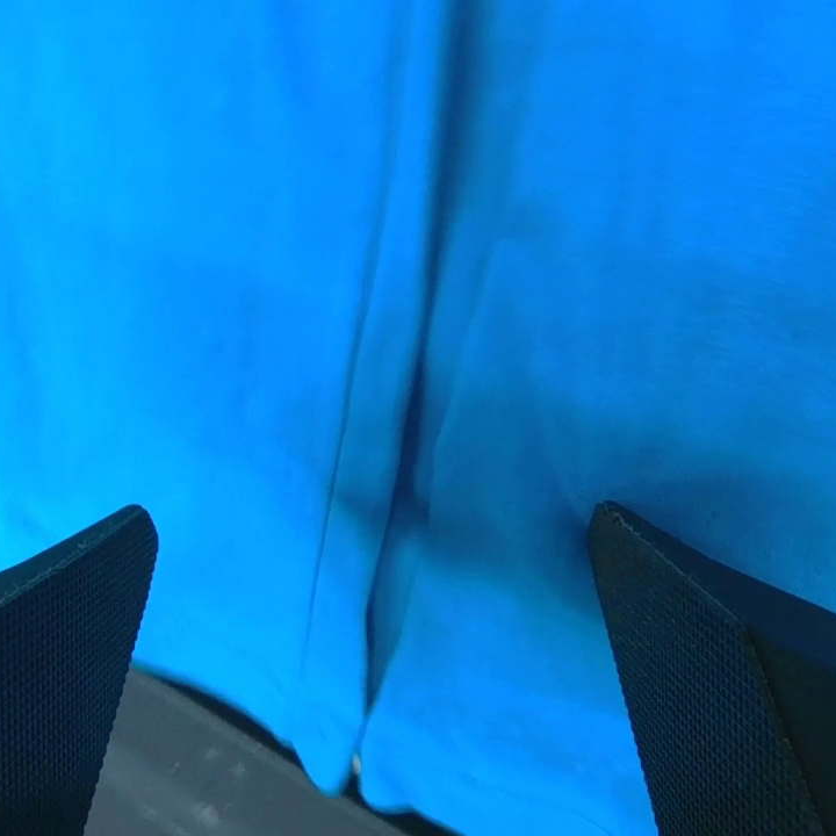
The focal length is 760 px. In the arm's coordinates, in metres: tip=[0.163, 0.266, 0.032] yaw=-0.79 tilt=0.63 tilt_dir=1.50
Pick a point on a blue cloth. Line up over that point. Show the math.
Blue cloth: at (438, 271)
Where the gripper would land: (410, 485)
Gap right in the image ≈ 0.006 m
Gap up in the image ≈ 0.047 m
Image right, in the arm's axes = (cos(yaw), sin(yaw)) = (cos(-0.79), sin(-0.79)) = (0.704, -0.710)
Image up, in the arm's axes = (-sin(yaw), cos(yaw)) = (0.710, 0.704)
Move = gap right * image right + gap up * image up = 0.006 * (0.704, -0.710) + 0.047 * (0.710, 0.704) = (0.038, 0.029) m
Goal = tip + move = (0.163, 0.266) + (0.038, 0.029) = (0.201, 0.295) m
Length of the move = sqrt(0.038^2 + 0.029^2) = 0.048 m
Lined up before the move (within 0.02 m)? 0.048 >= 0.02, so no
